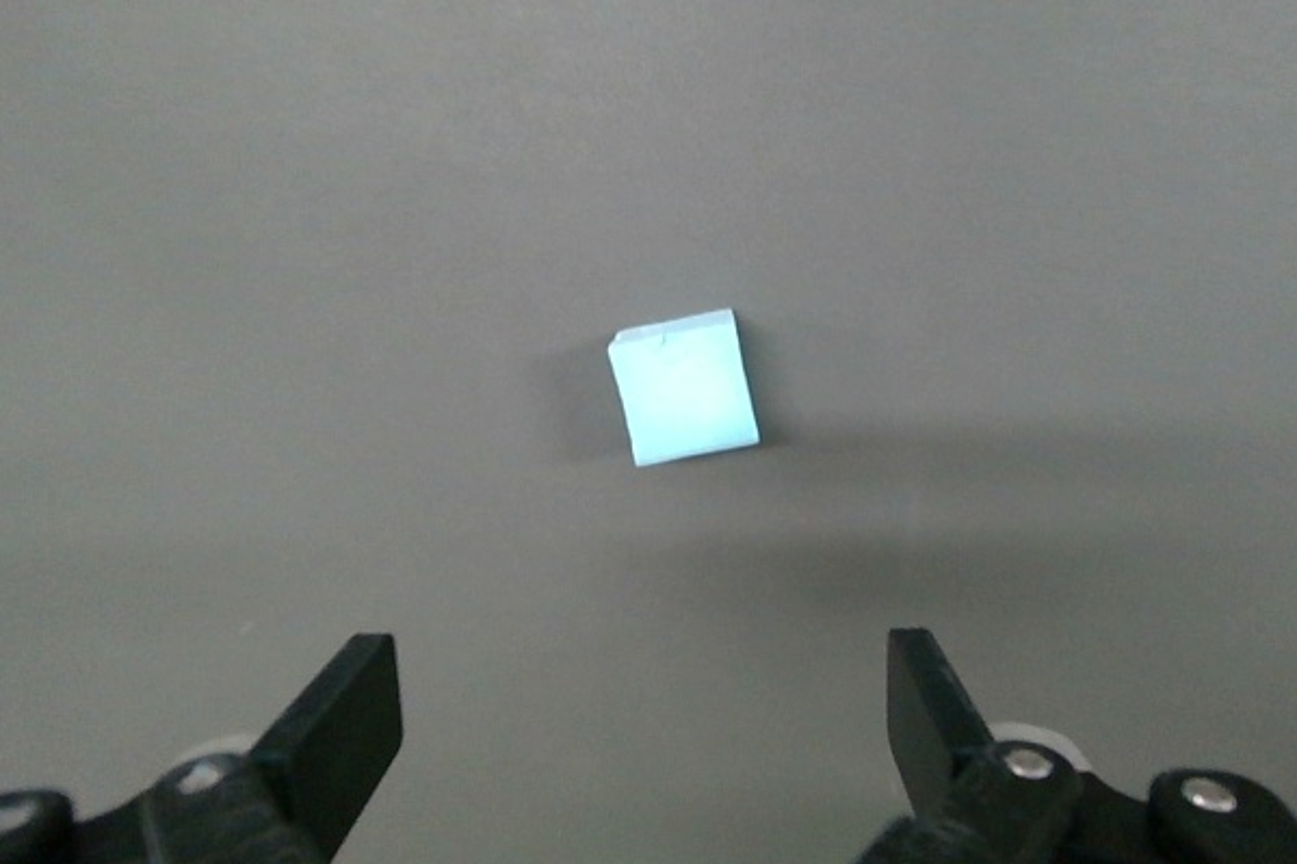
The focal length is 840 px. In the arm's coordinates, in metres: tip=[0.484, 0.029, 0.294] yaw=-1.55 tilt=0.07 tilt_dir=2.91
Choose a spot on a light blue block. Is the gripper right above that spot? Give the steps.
Light blue block: at (680, 375)
Where the gripper would land: (687, 419)
Gap right in the picture ≈ -0.003 m
Gap up in the picture ≈ 0.022 m
Picture right, in the arm's axes = (cos(yaw), sin(yaw)) = (cos(-1.55), sin(-1.55)) = (0.021, -1.000)
Picture up, in the arm's axes = (-sin(yaw), cos(yaw)) = (1.000, 0.021)
Move = gap right · picture right + gap up · picture up = -0.003 · (0.021, -1.000) + 0.022 · (1.000, 0.021) = (0.022, 0.003) m
New position = tip + move = (0.484, 0.029) + (0.022, 0.003) = (0.506, 0.032) m
Distance to move = √(0.022² + 0.003²) = 0.022 m
Lined up (within 0.02 m)? 0.022 ≥ 0.02, so no
